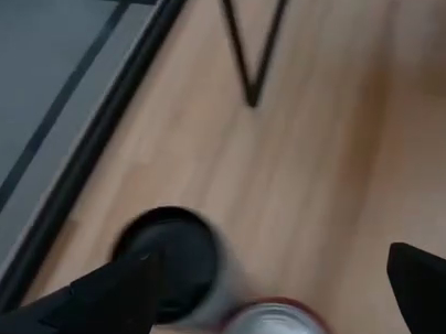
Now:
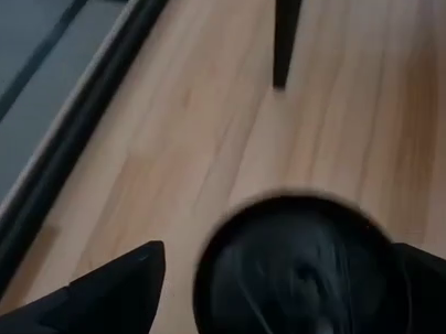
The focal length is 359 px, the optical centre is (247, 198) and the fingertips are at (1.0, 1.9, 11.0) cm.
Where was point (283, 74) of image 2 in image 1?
[254, 95]
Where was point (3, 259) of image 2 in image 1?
[36, 249]
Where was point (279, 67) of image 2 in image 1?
[251, 90]
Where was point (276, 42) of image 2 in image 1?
[244, 70]
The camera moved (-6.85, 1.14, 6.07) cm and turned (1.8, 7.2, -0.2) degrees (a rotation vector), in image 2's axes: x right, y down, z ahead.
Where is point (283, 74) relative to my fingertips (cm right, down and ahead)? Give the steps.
Match in image 1: (254, 95)
Lens distortion: small
Corrected for the turn = (254, 95) rotated by (-1.8, -7.2, 0.2) degrees = (209, 107)
Shift in x = 209 - 283 = -74 px
Pixels from centre = 209 - 247 = -38 px
Depth = (focal length · move right - pixels from centre · move ahead) / shift = (359 · (-6.85) - (-38) · 6.07) / (-74) = (-2459.15 - (-230.66)) / (-74) = -2228.49 / (-74) = 30.1 cm
Right of the camera = (x - centre x) · depth / focal length = (283 - 247) · 30.1 / 359 = 3.0 cm
Down from the camera = (y - centre y) · depth / focal length = (74 - 198) · 30.1 / 359 = -10.4 cm
Offset = (right, down, depth) - fingertips = (3.0, -10.4, 30.1) - (1.0, 1.9, 11.0) = (2.0, -12.3, 19.1) cm
Between the fingers? no
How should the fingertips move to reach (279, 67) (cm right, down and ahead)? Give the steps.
Match in image 1: (251, 90)
Lens distortion: small
Corrected for the turn = (251, 90) rotated by (-1.8, -7.2, 0.2) degrees = (206, 101)
Shift in x = 206 - 279 = -73 px
Pixels from centre = 206 - 247 = -41 px
Depth = (focal length · move right - pixels from centre · move ahead) / shift = (359 · (-6.85) - (-41) · 6.07) / (-73) = (-2459.15 - (-248.87)) / (-73) = -2210.28 / (-73) = 30.3 cm
Right of the camera = (x - centre x) · depth / focal length = (279 - 247) · 30.3 / 359 = 2.7 cm
Down from the camera = (y - centre y) · depth / focal length = (67 - 198) · 30.3 / 359 = -11.1 cm
Offset = (right, down, depth) - fingertips = (2.7, -11.1, 30.3) - (1.0, 1.9, 11.0) = (1.7, -13.0, 19.3) cm
Between the fingers? no
